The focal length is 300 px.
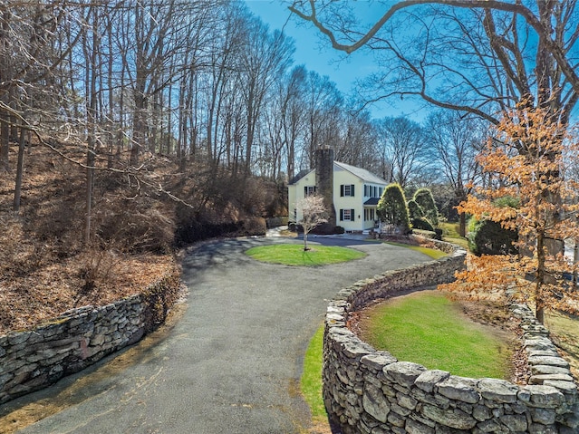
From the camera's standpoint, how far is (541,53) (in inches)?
353

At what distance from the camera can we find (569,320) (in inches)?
330

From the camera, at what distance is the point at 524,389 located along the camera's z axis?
11.2ft

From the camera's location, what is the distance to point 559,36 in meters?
8.83

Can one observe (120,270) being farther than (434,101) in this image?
No

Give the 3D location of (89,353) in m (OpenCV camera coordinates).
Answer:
(-4.18, 2.85, 6.30)

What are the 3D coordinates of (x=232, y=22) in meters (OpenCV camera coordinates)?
(-4.42, -15.08, 23.36)

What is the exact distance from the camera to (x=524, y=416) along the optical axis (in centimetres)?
333

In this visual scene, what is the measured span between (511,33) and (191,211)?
740 inches

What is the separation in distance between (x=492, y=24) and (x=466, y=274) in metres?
7.04

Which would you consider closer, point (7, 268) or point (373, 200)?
point (7, 268)

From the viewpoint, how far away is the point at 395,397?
156 inches

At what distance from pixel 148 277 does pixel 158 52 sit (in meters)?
13.8

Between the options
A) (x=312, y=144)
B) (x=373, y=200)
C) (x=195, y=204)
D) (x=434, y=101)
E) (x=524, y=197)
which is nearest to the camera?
(x=524, y=197)

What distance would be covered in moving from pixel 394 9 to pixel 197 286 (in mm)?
10055

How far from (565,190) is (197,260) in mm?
14029

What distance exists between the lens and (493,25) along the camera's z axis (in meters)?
8.52

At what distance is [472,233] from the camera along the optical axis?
1697cm

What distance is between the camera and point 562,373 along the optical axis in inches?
153

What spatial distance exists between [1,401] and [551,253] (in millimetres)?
14508

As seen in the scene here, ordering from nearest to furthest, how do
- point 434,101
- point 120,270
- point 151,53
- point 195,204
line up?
point 120,270
point 434,101
point 151,53
point 195,204

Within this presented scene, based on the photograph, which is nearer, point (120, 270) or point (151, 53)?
point (120, 270)

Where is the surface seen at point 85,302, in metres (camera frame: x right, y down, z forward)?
(-4.63, 1.93, 6.86)
